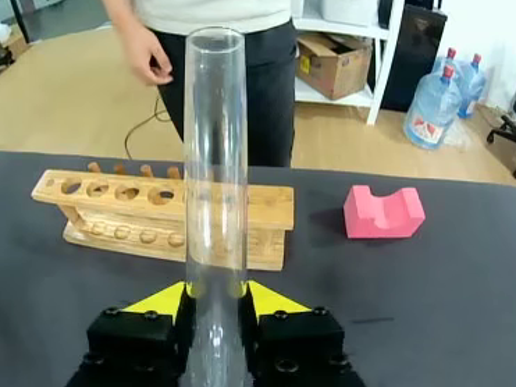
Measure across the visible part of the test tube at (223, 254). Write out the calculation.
True size ≈ 2.1 cm
Opposite edges: (187, 254), (245, 254)
Size in the image = 245 - 187 = 58 px
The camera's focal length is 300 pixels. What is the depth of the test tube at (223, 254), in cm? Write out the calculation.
Depth = focal length * true size / size in the image = 300 * 2.1 / 58 = 10.9 cm
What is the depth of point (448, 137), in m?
1.436
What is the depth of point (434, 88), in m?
1.178
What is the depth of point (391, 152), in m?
1.386
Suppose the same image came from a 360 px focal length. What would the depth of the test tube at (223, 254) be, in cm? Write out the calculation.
Depth = focal length * true size / size in the image = 360 * 2.1 / 58 = 13.0 cm
